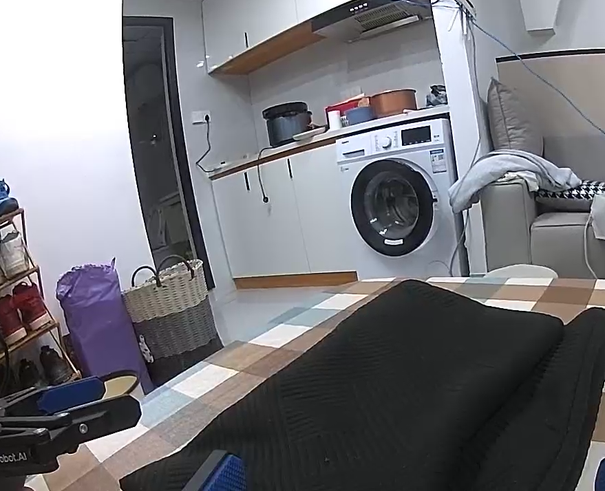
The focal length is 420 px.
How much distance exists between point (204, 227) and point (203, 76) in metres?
1.453

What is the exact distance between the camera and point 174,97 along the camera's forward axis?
3.550m

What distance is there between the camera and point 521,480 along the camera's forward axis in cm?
17.3

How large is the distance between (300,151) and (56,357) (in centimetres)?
202.5

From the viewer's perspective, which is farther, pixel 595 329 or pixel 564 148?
pixel 564 148

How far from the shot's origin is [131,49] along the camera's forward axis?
3.378 metres

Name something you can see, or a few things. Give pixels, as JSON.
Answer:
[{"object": "shoe rack", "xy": [20, 276]}]

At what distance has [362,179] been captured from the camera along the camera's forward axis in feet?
8.034

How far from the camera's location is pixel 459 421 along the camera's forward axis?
0.748ft

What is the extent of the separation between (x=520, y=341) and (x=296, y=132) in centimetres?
294.3

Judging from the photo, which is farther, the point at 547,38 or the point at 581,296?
the point at 547,38

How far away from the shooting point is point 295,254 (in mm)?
3127

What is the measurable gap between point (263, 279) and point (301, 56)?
6.765 feet

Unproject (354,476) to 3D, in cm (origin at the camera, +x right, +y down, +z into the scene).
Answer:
(2.6, 13.5, 21.9)

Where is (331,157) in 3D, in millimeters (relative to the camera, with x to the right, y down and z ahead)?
(169, -577, 2716)

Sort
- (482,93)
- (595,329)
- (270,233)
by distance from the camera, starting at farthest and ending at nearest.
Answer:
(270,233), (482,93), (595,329)

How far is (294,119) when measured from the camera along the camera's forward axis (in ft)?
10.070

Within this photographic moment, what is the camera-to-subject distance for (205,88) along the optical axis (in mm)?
3767
